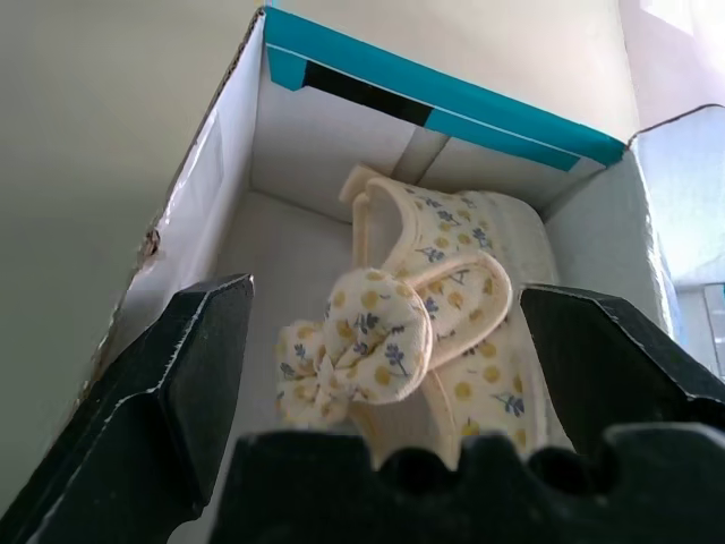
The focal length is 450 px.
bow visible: YES.
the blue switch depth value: Blue switch not found.
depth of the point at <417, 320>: 12.2cm.
